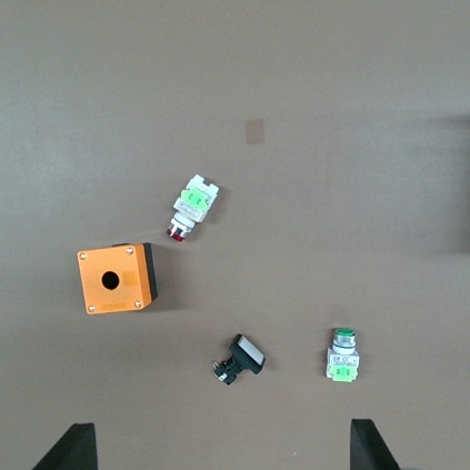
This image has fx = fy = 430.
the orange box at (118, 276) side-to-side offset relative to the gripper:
left by 15 cm
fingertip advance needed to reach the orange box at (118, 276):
35 cm
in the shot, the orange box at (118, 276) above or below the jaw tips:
above
